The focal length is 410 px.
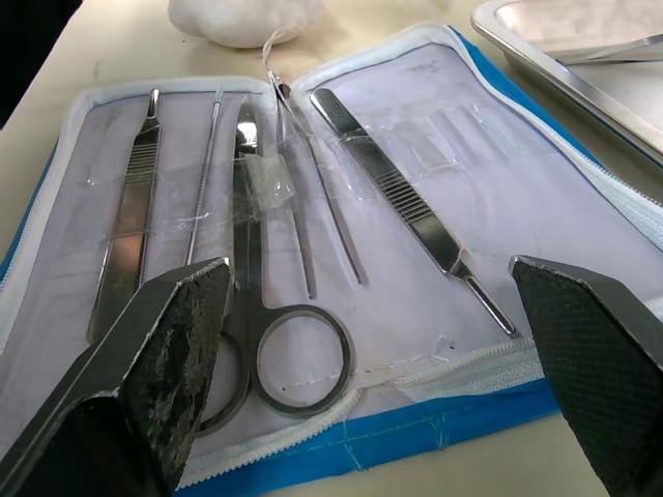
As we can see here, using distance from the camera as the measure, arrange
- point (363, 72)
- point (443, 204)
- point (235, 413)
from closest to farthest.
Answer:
point (235, 413)
point (443, 204)
point (363, 72)

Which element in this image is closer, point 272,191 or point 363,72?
point 272,191

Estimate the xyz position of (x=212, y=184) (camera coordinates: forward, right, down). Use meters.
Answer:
(0.141, -0.040, -0.020)

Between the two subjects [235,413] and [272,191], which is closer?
[235,413]

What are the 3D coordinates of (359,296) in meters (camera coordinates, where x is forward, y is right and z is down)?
(0.109, 0.008, 0.014)

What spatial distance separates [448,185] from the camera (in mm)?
131

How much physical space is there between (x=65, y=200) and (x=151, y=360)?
0.330 feet

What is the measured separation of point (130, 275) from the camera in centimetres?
11.5

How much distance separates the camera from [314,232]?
124 mm

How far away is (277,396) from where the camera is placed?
0.09m

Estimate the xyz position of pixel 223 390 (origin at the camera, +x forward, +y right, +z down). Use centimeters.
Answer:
(9.4, -2.5, 3.4)

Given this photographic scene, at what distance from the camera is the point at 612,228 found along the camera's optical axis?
11.5cm

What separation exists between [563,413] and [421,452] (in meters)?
0.03

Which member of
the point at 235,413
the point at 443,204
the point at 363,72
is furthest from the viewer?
the point at 363,72

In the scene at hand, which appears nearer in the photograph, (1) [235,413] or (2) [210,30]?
(1) [235,413]

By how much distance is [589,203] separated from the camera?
0.400ft

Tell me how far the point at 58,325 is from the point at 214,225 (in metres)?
0.05

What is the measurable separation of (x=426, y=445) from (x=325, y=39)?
219 mm

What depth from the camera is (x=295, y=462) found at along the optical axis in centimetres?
8.5

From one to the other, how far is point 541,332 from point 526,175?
65 millimetres

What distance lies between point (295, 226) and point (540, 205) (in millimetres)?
75

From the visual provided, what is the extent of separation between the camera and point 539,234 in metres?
0.12

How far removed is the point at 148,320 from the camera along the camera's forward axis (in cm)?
6.4
